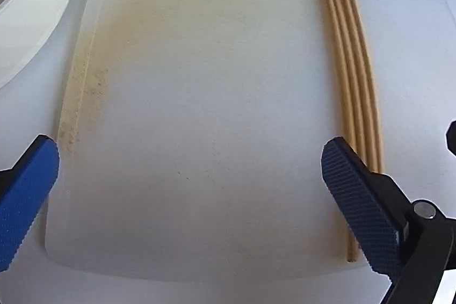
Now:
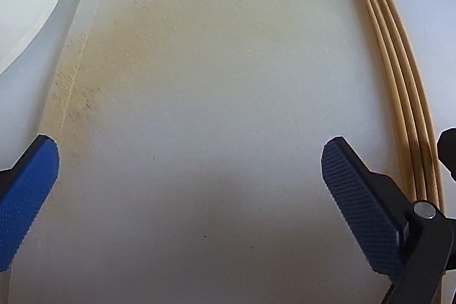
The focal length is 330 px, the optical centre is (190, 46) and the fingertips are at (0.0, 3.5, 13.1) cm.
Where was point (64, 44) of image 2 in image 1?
[78, 36]
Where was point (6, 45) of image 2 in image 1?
[33, 39]
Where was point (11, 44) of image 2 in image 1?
[36, 38]
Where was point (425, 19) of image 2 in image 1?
[385, 3]
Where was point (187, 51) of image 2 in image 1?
[176, 38]
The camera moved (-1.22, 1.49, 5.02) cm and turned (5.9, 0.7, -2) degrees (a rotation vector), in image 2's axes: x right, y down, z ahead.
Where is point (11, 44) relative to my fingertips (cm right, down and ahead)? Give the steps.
Same point in image 1: (36, 38)
Lens distortion: significant, but it mostly cancels in the depth
Corrected for the turn = (36, 38) rotated by (-5.9, -0.7, 2) degrees = (31, 67)
Shift in y = 67 - 44 = 23 px
Pixels from centre = 67 - 46 = 21 px
Depth = (focal length * move down - pixels from centre * move ahead) / shift = (330 * 1.49 - 21 * 5.02) / 23 = (491.7 - 105.42) / 23 = 386.28 / 23 = 16.8 cm
Right of the camera ≈ -10.2 cm
Down from the camera ≈ -0.1 cm
From the fingertips = (right, down, depth) - fingertips = (-10.2, -0.1, 16.8) - (0.0, 3.5, 13.1) = (-10.2, -3.6, 3.7) cm
Is that point where the fingertips would close? no
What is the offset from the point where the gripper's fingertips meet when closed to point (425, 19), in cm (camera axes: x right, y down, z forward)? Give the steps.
Same point in image 1: (385, 3)
Lens distortion: too large to triangulate
Depth by eye ≈ 20.4 cm
Right of the camera ≈ 17.8 cm
Down from the camera ≈ -2.1 cm
From the fingertips = (right, down, depth) - fingertips = (17.8, -2.1, 20.4) - (0.0, 3.5, 13.1) = (17.8, -5.6, 7.3) cm
Is that point where the fingertips would close? no
